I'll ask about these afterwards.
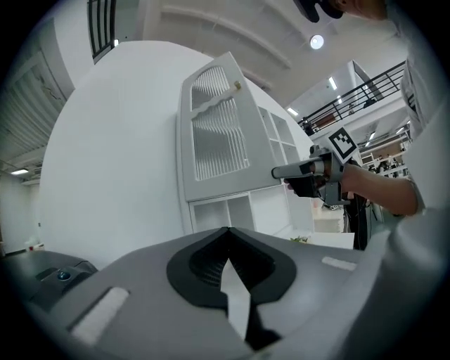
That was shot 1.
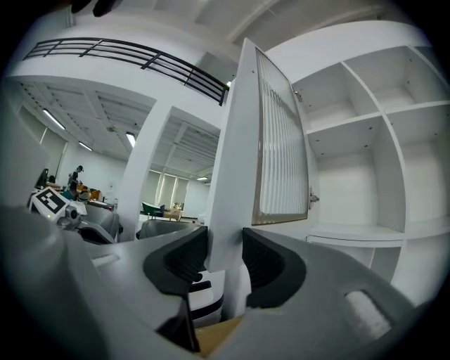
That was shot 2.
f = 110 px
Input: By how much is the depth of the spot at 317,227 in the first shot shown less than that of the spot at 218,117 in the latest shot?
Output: 50.9 cm.
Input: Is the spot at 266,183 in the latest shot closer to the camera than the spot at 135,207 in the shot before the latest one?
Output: Yes.
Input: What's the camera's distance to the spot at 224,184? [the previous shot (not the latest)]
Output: About 28.3 cm.
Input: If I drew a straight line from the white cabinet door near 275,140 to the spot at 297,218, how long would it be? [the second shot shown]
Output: About 14.0 cm.
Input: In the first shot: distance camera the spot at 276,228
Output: About 84.2 cm.
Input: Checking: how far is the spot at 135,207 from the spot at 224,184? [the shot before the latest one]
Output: About 50.1 cm.
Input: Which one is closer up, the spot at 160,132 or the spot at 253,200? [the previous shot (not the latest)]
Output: The spot at 160,132.
